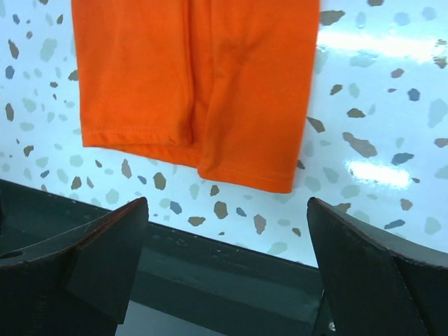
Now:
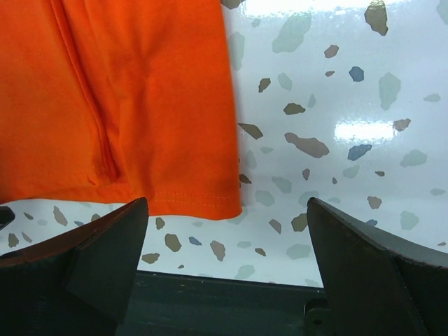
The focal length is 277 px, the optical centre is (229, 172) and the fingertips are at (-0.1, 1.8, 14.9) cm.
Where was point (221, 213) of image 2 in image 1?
[273, 189]
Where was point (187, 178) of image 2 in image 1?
[252, 154]
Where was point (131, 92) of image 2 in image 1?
[229, 73]
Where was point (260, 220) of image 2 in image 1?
[304, 202]
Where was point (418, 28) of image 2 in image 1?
out of view
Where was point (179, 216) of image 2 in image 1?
[236, 185]
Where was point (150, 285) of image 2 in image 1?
[189, 245]
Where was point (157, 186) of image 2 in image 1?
[225, 156]
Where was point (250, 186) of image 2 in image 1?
[303, 171]
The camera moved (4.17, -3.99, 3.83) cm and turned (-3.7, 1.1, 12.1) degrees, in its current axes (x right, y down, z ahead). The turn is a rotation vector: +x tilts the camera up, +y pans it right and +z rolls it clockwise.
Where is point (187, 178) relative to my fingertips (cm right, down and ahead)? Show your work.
Same point in image 1: (252, 154)
Lens distortion: small
Without the rotation = (252, 154) rotated by (3.7, -1.1, -12.1) degrees = (241, 132)
Shift in x = 241 - 187 = 54 px
Pixels from centre = 241 - 229 = 12 px
Depth = (focal length · move right - pixels from centre · move ahead) / shift = (277 · 4.17 - 12 · 3.83) / 54 = (1155.09 - 45.96) / 54 = 1109.13 / 54 = 20.5 cm
Right of the camera = (x - centre x) · depth / focal length = (187 - 229) · 20.5 / 277 = -3.1 cm
Down from the camera = (y - centre y) · depth / focal length = (178 - 172) · 20.5 / 277 = 0.4 cm
From the fingertips = (right, down, depth) - fingertips = (-3.1, 0.4, 20.5) - (-0.1, 1.8, 14.9) = (-3.0, -1.4, 5.6) cm
Would the fingertips close on that exact spot? no
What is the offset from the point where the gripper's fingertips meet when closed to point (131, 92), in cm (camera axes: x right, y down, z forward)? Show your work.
Same point in image 1: (229, 73)
Lens distortion: small
Without the rotation = (229, 73) rotated by (3.7, -1.1, -12.1) degrees = (200, 55)
Shift in x = 200 - 131 = 69 px
Pixels from centre = 200 - 229 = -29 px
Depth = (focal length · move right - pixels from centre · move ahead) / shift = (277 · 4.17 - (-29) · 3.83) / 69 = (1155.09 - (-111.07)) / 69 = 1266.16 / 69 = 18.4 cm
Right of the camera = (x - centre x) · depth / focal length = (131 - 229) · 18.4 / 277 = -6.5 cm
Down from the camera = (y - centre y) · depth / focal length = (92 - 172) · 18.4 / 277 = -5.3 cm
From the fingertips = (right, down, depth) - fingertips = (-6.5, -5.3, 18.4) - (-0.1, 1.8, 14.9) = (-6.4, -7.1, 3.5) cm
Would the fingertips close on that exact spot? no
